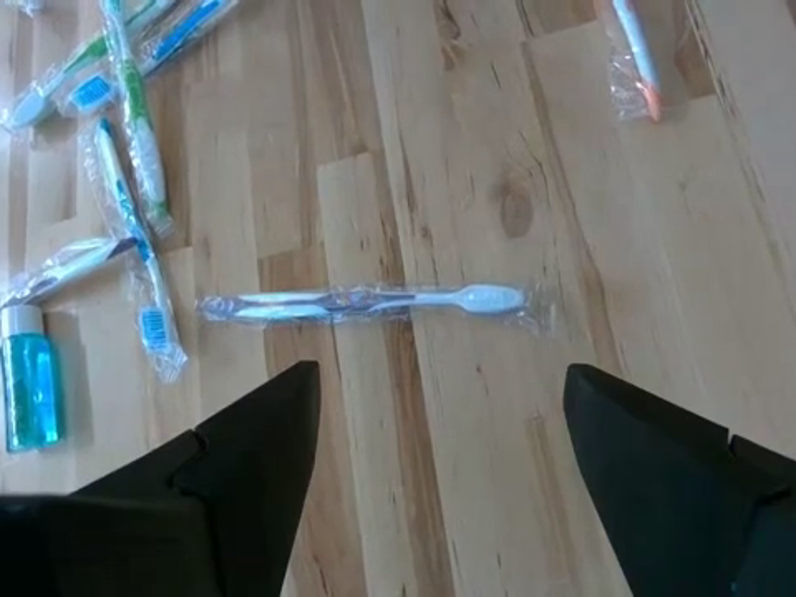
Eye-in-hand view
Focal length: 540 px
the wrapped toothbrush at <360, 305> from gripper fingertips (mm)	190
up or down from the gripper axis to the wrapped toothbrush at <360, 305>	down
